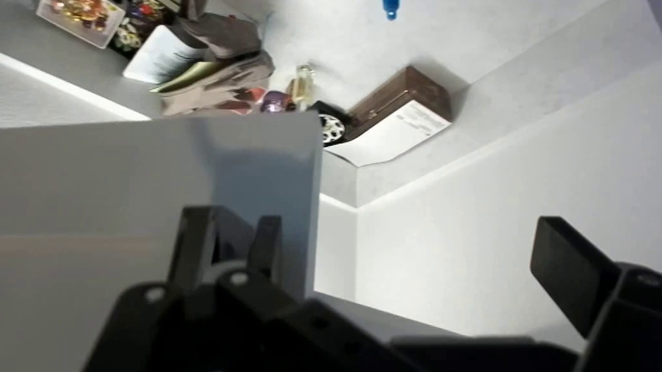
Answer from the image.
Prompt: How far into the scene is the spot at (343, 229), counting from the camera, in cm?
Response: 103 cm

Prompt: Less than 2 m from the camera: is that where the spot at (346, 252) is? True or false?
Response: true

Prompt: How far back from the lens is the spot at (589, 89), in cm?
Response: 73 cm

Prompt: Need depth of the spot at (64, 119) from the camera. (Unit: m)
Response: 0.73 m

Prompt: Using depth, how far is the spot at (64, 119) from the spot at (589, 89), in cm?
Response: 82 cm

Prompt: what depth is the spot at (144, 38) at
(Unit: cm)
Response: 79 cm

